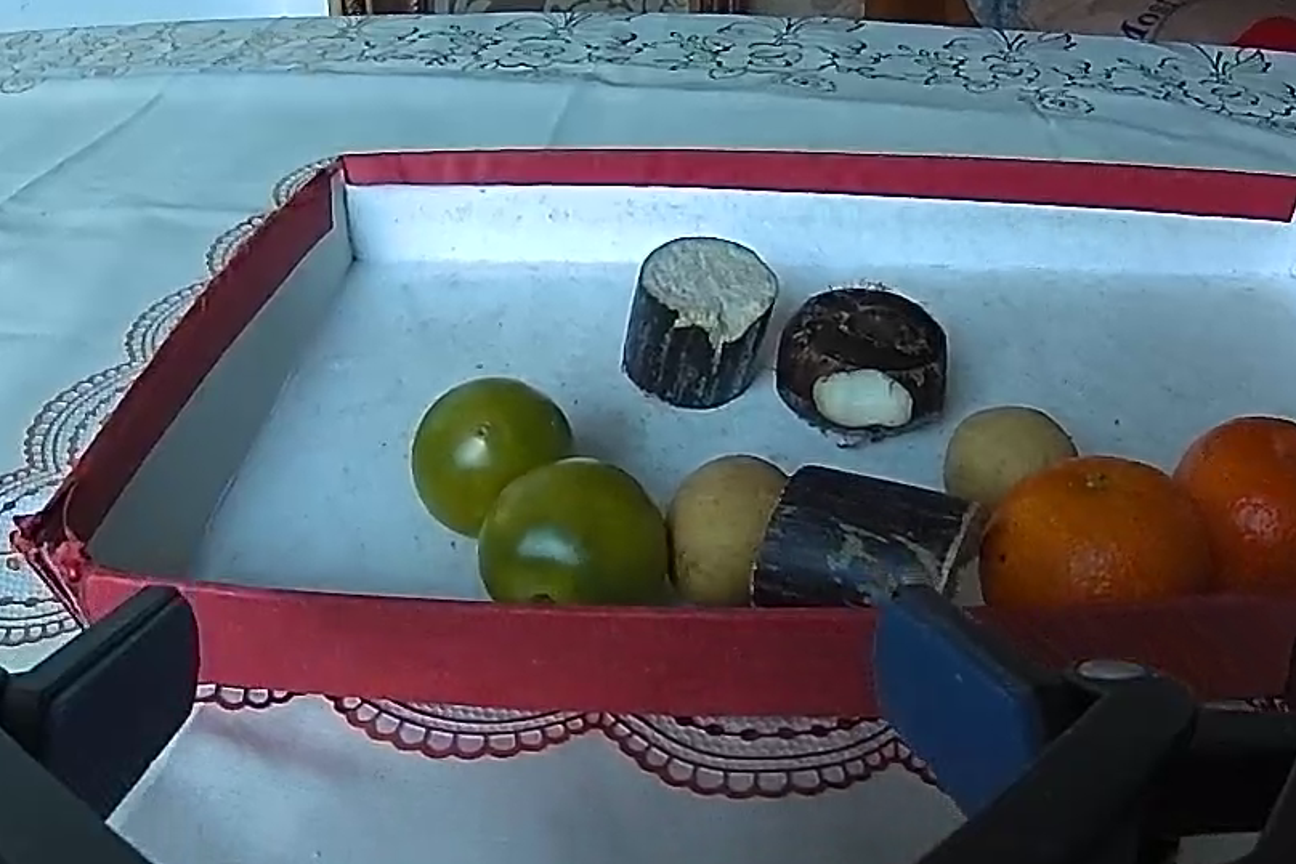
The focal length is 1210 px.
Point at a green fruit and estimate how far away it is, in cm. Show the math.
Pixel: (573, 531)
Opposite edges: (482, 529), (666, 532)
Size in pixels = sqrt((666 - 482)^2 + (532 - 529)^2) = 184 px
Physical size ≈ 3.4 cm
Depth = focal length * physical size / size in pixels = 1210 * 3.4 / 184 = 22.4 cm
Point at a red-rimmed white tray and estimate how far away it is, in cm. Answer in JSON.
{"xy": [1154, 306], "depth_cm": 32.3}
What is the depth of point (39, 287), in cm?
37.4
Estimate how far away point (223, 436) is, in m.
0.28
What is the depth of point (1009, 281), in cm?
34.0
